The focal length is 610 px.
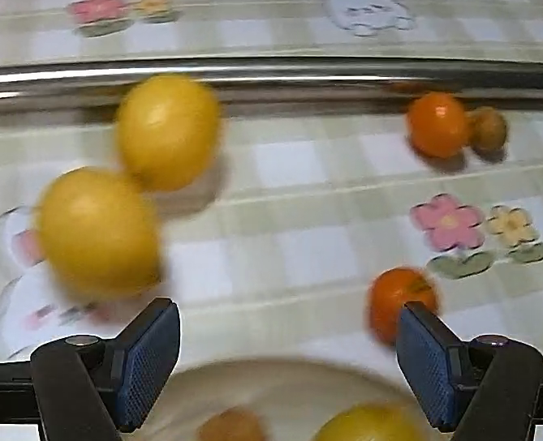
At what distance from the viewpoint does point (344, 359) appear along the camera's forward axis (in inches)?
10.95

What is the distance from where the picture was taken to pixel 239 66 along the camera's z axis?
0.348 metres

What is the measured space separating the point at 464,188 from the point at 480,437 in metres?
0.296

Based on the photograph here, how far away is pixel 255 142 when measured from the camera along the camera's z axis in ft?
1.154

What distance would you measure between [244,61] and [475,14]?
0.243 metres

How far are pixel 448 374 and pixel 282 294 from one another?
192 mm

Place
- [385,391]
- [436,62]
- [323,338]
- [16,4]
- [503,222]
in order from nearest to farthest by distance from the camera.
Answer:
[385,391] < [323,338] < [503,222] < [436,62] < [16,4]

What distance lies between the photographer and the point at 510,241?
0.332m

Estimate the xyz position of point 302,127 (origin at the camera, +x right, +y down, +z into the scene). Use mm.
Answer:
(19, -56, 365)

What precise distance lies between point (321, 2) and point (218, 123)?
0.202 m

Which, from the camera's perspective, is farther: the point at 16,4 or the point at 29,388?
the point at 16,4

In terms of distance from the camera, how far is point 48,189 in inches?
9.90

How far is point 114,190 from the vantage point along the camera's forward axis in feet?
0.833

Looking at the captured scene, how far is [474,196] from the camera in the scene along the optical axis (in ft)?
1.147

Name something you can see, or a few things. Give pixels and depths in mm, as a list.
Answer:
- shallow cream round plate (288, 370): 246 mm

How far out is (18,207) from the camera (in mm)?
302

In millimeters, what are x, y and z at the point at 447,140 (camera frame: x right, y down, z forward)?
(104, -46, 346)

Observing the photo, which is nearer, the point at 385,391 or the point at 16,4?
the point at 385,391
